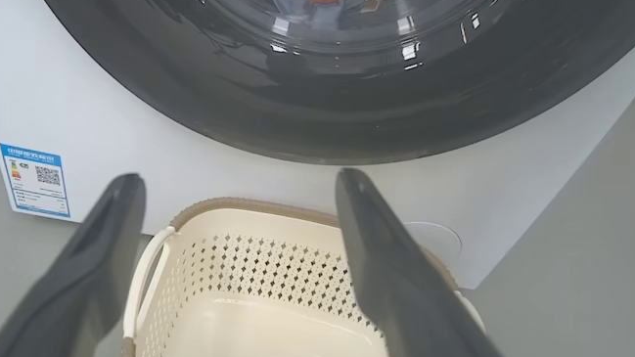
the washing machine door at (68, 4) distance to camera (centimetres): 32.1
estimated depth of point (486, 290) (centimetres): 66.3
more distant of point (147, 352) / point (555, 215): point (555, 215)
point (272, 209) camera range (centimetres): 50.3
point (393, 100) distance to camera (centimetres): 38.7
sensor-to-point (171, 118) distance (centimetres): 44.2
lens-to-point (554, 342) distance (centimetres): 63.2
